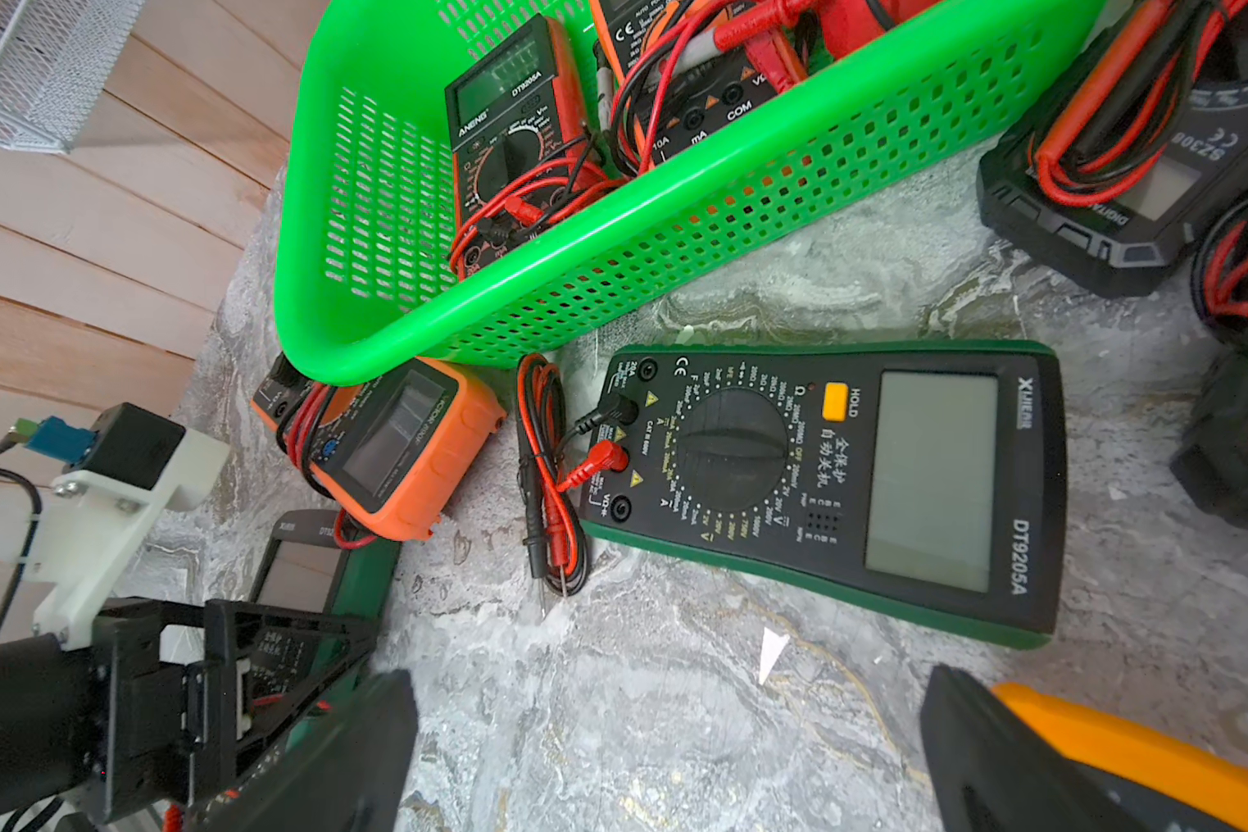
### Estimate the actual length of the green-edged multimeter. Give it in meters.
0.163 metres

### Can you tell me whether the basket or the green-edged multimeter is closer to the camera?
the basket

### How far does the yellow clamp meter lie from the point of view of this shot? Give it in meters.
0.132 metres

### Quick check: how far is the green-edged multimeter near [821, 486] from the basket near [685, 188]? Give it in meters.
0.103 metres

